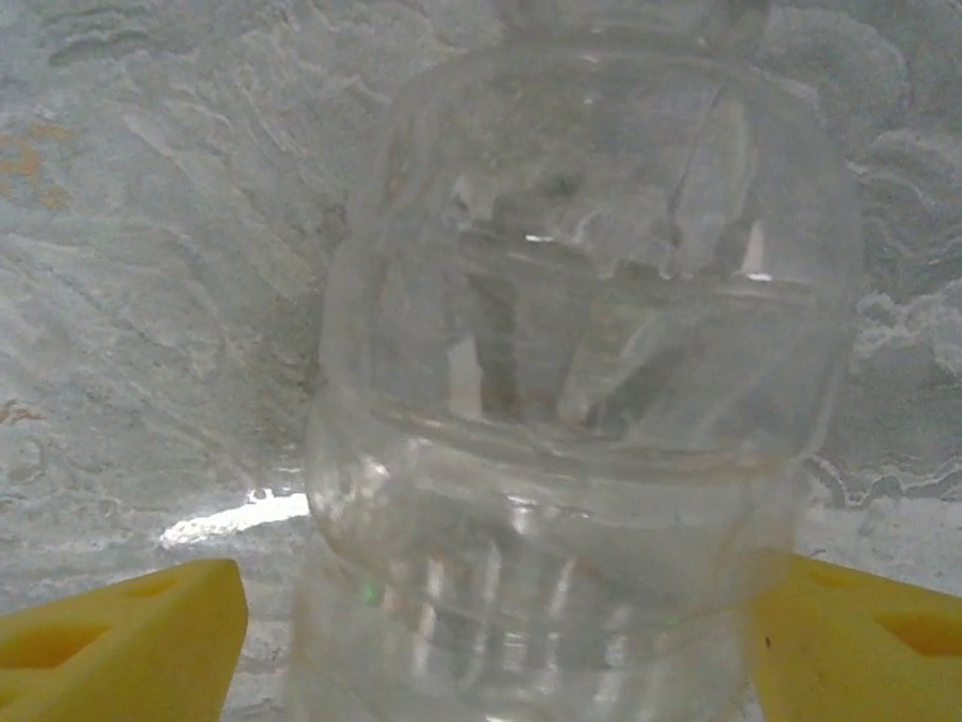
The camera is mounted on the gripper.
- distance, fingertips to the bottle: 4.5 cm
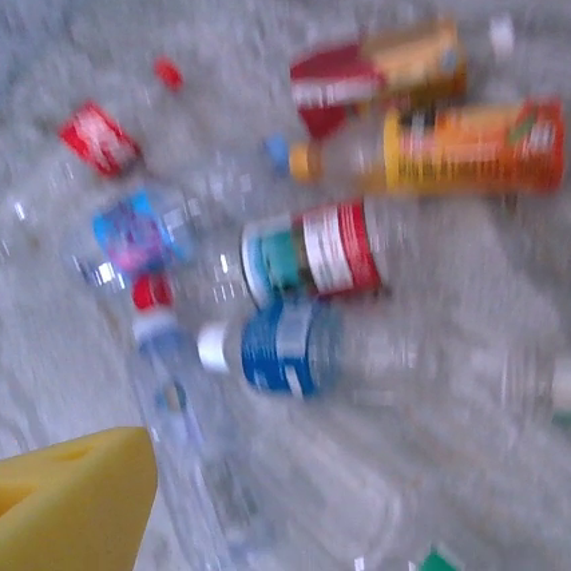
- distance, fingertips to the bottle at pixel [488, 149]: 29.2 cm
